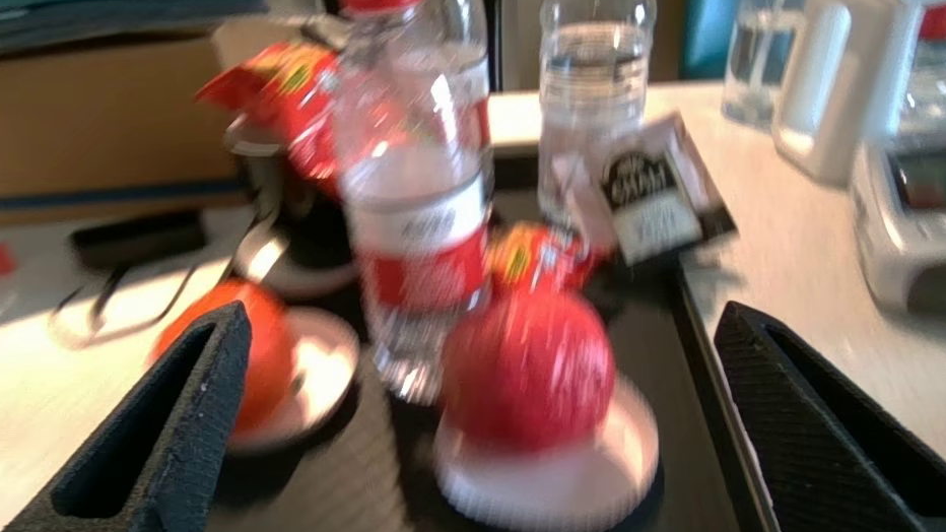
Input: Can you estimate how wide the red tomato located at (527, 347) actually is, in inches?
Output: About 3.0 in, judging by the image.
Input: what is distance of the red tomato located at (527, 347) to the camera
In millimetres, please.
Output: It's roughly 283 mm from the lens.
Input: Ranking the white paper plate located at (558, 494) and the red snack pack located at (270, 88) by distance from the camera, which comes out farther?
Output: The more distant is the red snack pack.
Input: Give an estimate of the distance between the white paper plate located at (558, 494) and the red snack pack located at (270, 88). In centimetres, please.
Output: Straight line: 31.8 cm.
